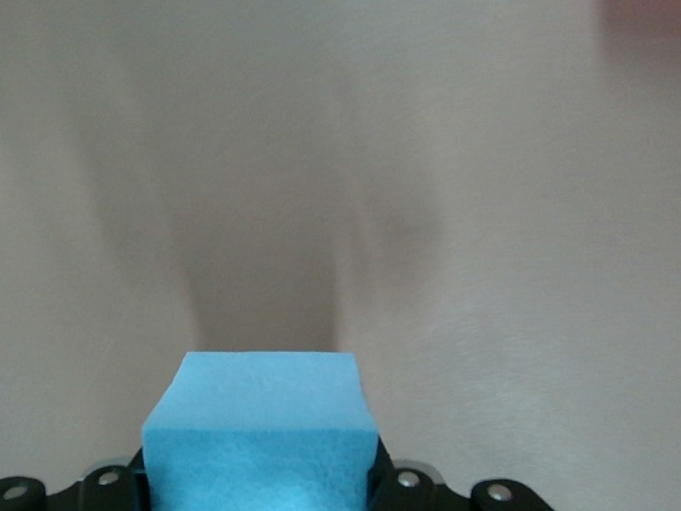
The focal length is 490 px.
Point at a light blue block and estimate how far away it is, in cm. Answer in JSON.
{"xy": [260, 438], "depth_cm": 11.0}
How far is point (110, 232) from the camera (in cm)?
22.1
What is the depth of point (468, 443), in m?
0.209
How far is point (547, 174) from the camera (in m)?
0.184
